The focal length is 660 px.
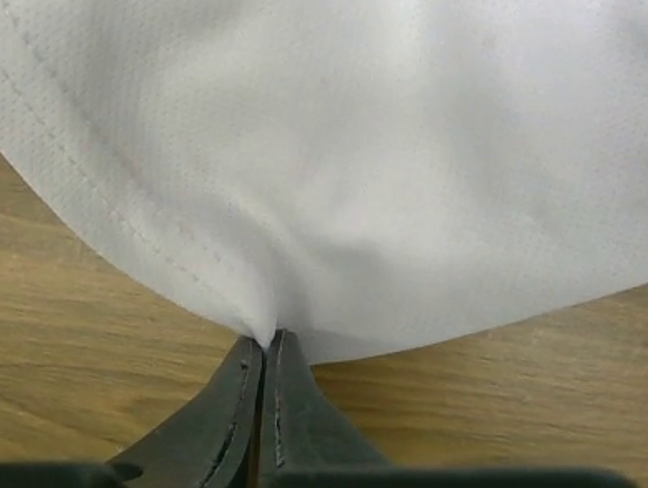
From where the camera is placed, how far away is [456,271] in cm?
14.1

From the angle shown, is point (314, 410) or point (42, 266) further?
point (42, 266)

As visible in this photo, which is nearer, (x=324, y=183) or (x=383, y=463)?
(x=383, y=463)

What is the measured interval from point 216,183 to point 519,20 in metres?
0.07

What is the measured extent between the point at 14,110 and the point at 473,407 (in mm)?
123

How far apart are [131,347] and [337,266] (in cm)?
5.5

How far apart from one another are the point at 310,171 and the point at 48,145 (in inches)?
2.27

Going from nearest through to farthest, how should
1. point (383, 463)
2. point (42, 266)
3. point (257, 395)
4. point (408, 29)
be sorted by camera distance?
1. point (383, 463)
2. point (257, 395)
3. point (408, 29)
4. point (42, 266)

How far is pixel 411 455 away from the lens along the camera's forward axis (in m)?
0.16

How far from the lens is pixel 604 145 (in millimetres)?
132

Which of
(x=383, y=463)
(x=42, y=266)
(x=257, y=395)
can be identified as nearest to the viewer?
(x=383, y=463)

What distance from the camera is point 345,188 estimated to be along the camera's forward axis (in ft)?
0.46

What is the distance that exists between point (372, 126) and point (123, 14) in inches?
2.18

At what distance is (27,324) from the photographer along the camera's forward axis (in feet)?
0.51

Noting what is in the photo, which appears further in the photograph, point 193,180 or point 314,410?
point 193,180

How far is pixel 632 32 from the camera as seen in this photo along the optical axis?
0.13 m

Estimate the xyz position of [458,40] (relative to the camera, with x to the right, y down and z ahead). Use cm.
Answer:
(2.6, -3.9, 12.9)

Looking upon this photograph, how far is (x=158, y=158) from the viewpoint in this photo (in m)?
0.14

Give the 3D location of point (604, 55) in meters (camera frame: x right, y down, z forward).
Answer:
(0.053, -0.036, 0.128)

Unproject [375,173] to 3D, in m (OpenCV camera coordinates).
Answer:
(0.011, -0.015, 0.138)

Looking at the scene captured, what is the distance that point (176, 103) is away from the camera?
138mm

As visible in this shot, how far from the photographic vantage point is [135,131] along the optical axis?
0.14 m
